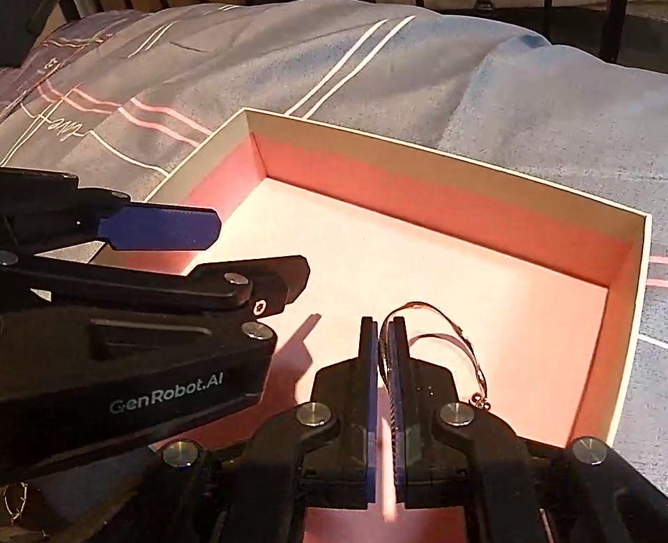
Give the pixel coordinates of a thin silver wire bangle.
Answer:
(450,335)

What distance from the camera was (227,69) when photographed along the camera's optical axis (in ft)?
0.956

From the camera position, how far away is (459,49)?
0.923ft

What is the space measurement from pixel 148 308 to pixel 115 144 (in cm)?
25.5

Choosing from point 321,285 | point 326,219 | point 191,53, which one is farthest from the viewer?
point 191,53

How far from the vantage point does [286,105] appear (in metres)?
0.280

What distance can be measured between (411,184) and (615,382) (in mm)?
119

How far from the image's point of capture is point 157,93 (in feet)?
1.010

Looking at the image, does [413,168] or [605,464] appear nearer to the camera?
[605,464]

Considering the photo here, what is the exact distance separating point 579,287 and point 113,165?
304mm

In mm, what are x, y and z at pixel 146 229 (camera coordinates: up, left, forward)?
(14, 72, 154)

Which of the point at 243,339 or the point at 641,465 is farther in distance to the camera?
the point at 641,465

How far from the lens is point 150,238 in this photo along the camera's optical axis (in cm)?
15.7

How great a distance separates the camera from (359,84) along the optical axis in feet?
0.916

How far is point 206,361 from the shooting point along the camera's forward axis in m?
0.078

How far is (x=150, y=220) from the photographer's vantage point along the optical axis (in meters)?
0.154

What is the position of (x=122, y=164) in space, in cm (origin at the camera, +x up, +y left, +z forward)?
(7.2, 15.4, 27.7)

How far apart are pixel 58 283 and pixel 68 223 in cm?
6.4
